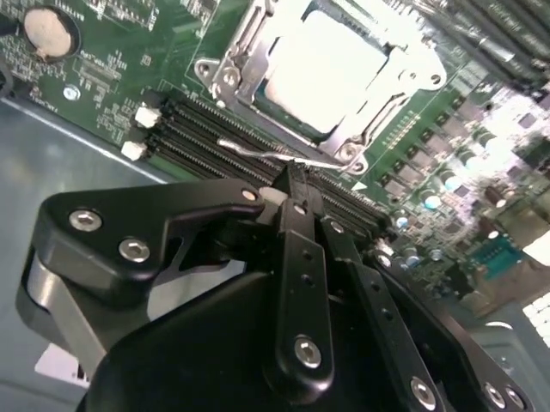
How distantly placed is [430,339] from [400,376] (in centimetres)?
3.6

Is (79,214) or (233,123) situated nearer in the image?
(79,214)

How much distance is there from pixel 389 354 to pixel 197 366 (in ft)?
0.129

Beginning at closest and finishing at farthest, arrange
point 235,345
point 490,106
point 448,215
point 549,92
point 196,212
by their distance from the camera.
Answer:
point 235,345
point 196,212
point 549,92
point 490,106
point 448,215

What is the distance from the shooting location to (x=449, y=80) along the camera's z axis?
159 millimetres

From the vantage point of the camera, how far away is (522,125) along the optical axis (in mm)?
169

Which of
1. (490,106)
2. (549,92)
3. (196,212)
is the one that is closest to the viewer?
(196,212)

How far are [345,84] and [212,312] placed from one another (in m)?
0.123

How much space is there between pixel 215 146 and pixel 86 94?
0.069 meters

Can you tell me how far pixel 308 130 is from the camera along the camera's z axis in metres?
0.172

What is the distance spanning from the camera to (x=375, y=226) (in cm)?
20.3

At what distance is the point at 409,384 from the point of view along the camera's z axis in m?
0.065

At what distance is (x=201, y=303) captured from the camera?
71mm

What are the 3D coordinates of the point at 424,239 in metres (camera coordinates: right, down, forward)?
(0.094, 0.022, 0.211)

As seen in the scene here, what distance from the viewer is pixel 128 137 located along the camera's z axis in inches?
6.55

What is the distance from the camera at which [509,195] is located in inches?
7.39

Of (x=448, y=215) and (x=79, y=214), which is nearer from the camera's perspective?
(x=79, y=214)

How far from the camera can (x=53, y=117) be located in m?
0.175

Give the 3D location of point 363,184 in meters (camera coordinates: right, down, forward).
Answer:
(0.051, -0.011, 0.191)

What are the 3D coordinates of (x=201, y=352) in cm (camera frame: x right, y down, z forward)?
(-1.3, 2.6, 6.1)

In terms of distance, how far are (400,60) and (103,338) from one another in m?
0.152

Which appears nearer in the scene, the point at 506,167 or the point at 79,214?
the point at 79,214

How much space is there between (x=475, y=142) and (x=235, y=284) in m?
0.156
